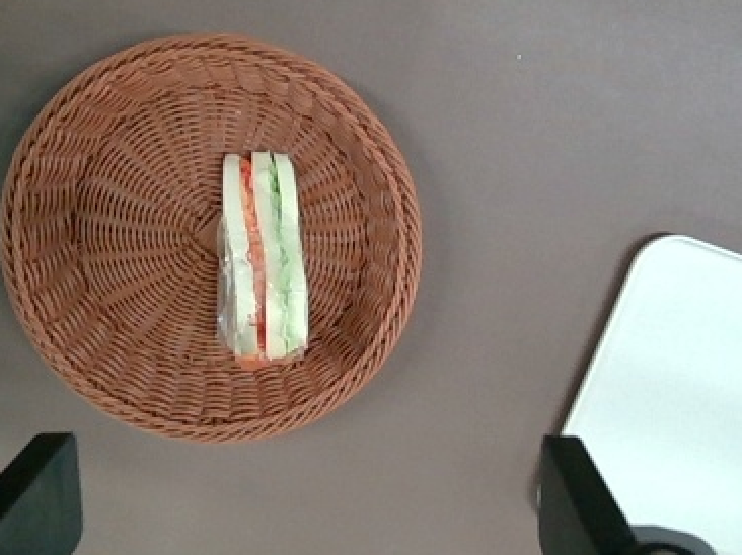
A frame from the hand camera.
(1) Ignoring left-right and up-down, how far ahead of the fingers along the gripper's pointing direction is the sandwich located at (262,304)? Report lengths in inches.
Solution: about 12.9 in
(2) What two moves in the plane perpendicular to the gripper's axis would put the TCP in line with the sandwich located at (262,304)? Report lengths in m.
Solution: left: 0.057 m, then down: 0.073 m
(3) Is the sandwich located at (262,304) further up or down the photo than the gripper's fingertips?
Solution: up
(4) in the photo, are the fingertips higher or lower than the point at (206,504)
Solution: higher
